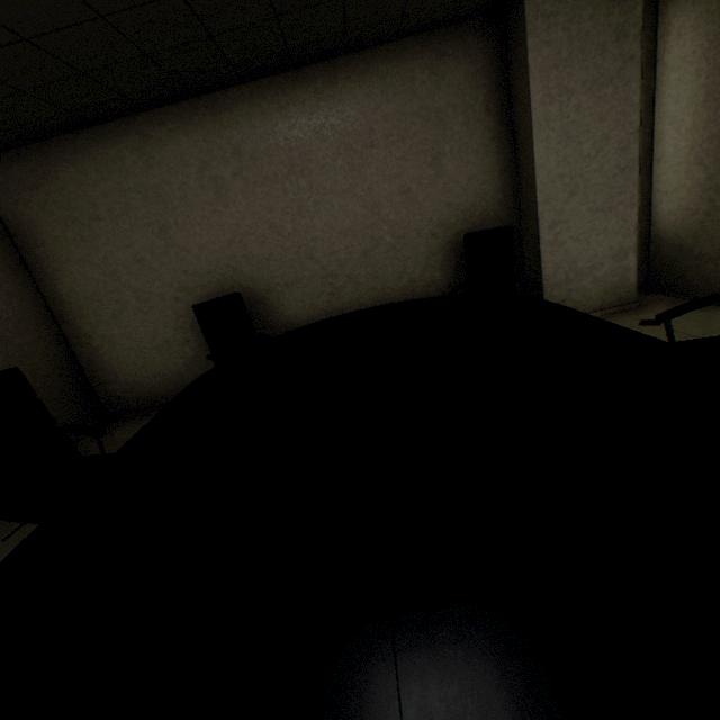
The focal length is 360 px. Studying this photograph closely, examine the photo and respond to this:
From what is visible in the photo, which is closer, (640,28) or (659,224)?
(640,28)

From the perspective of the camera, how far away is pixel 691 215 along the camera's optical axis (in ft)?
11.4

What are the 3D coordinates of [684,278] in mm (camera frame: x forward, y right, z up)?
(3711, 3346, 841)

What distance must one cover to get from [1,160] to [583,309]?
6.23 meters

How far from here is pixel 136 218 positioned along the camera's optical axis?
152 inches

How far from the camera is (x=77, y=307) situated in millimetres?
4160

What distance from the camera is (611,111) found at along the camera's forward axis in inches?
129

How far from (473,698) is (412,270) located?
12.8ft

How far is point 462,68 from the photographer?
3.48 metres

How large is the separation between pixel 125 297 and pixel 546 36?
487 cm

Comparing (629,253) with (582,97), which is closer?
(582,97)

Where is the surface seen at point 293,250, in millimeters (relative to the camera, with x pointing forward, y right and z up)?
(4004, -744, 1220)

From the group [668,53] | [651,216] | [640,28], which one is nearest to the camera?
[640,28]

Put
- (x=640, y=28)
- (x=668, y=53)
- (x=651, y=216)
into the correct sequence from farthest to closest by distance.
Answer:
(x=651, y=216)
(x=668, y=53)
(x=640, y=28)

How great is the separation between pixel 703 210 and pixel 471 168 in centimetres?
216

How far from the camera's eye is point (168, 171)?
12.2 ft

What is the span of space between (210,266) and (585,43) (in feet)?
13.4

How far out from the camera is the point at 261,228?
12.9ft

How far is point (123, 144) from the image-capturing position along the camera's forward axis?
11.9 ft

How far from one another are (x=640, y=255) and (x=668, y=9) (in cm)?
219

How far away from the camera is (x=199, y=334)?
430 centimetres

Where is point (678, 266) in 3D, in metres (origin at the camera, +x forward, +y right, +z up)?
(3.74, 3.32, 0.98)

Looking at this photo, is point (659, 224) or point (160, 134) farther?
point (659, 224)
